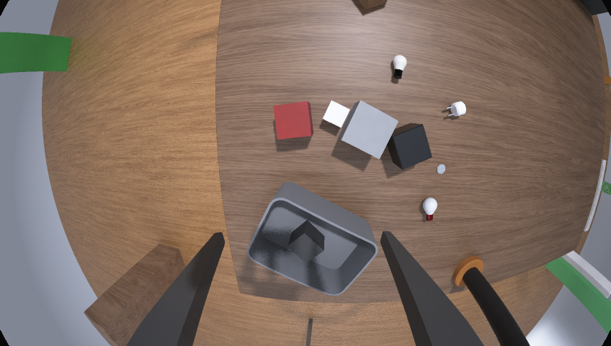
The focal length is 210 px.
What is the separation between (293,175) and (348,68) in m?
0.208

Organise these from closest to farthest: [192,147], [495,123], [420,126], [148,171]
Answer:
[420,126] → [495,123] → [192,147] → [148,171]

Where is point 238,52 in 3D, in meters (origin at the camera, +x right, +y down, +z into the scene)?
(-0.121, -0.217, 0.329)

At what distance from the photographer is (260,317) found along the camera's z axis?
64.06 inches

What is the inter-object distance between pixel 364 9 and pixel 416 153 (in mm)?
265

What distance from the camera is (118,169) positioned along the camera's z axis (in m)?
1.389

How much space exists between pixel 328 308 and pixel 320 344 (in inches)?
25.56

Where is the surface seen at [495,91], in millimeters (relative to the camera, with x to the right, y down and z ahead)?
(389, -166, 292)

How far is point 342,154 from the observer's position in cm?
36.0

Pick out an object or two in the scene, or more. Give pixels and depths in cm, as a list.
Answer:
- bulb [399, 65]: 29.3 cm
- block [408, 145]: 29.2 cm
- bin [338, 243]: 40.2 cm
- cube [293, 120]: 30.3 cm

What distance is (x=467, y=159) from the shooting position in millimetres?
336

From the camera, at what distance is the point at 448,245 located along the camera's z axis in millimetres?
386

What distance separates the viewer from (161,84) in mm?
1167

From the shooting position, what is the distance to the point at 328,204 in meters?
0.368

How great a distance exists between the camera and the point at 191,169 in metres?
1.302

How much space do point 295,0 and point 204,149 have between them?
1.159m

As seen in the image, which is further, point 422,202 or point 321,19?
point 422,202

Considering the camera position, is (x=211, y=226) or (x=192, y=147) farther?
(x=211, y=226)
